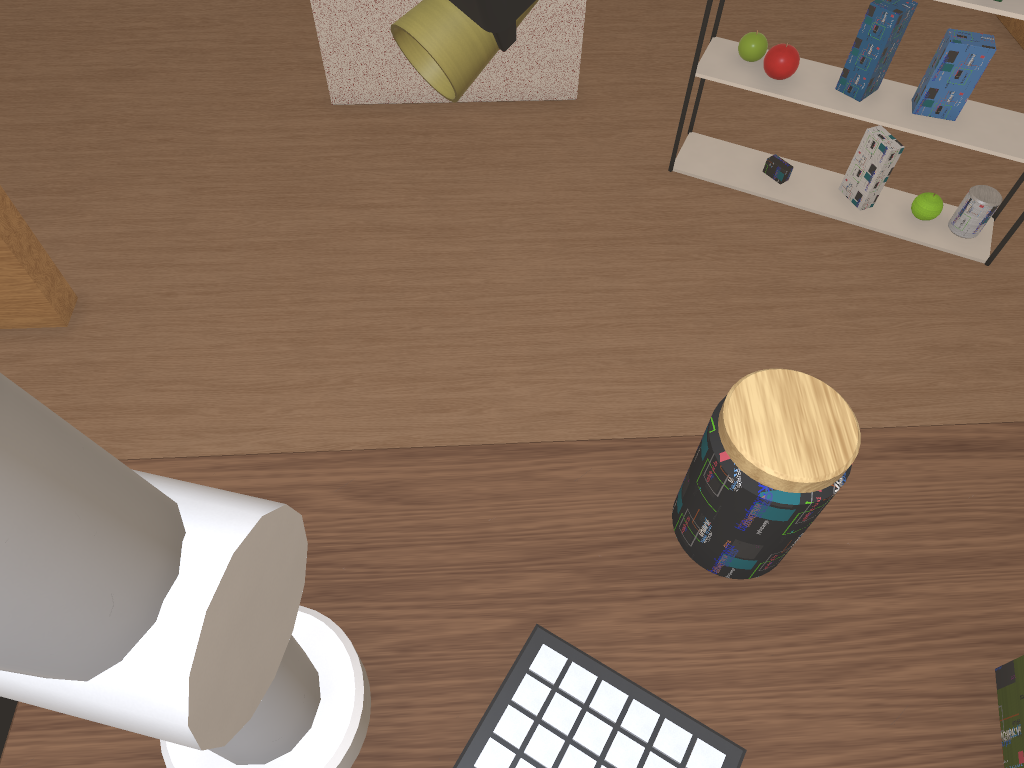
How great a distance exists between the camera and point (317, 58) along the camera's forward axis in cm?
223.4

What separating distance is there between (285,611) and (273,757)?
14.2 cm

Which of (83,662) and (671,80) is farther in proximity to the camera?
(671,80)

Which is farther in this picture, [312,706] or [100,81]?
[100,81]

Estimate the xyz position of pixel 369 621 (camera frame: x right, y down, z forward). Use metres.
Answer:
(-0.086, 0.143, 0.447)

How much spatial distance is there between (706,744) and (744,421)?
0.174 metres

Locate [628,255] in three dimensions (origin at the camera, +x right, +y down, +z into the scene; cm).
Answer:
(27.9, -30.8, 177.6)

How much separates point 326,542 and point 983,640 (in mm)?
407

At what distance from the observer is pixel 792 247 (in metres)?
1.800

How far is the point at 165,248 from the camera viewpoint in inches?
69.54

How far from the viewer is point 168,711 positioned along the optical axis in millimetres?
215

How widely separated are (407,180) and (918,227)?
4.222 ft

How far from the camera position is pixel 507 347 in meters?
1.610

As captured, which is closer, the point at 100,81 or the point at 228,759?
the point at 228,759

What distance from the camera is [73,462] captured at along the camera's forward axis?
0.561 ft

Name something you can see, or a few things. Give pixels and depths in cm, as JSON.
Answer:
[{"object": "jar", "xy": [764, 471], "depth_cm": 36.4}]

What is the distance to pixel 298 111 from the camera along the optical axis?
2.082 meters

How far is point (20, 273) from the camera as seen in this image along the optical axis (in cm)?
148.2
